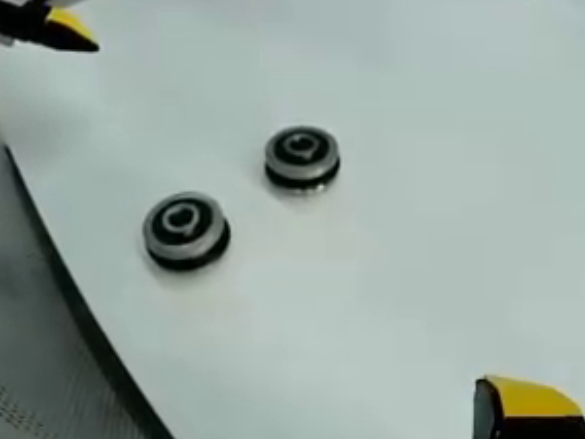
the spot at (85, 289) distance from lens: 20.8cm
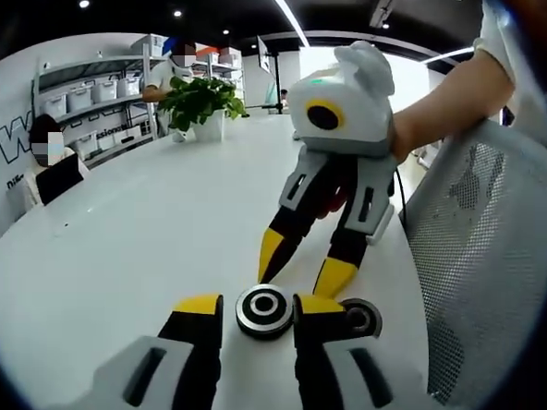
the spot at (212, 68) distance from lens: 320.3cm
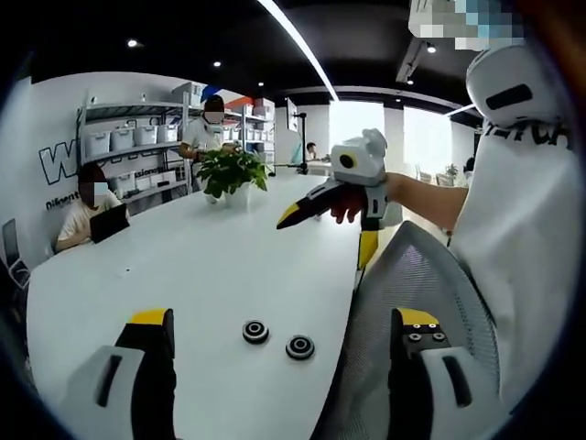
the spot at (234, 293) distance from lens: 38.6cm
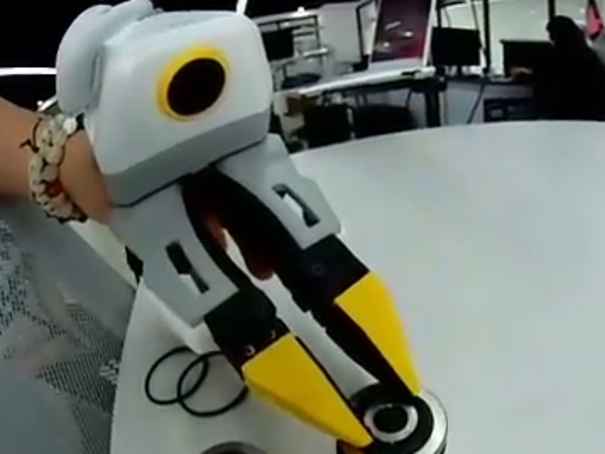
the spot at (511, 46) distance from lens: 269.7cm
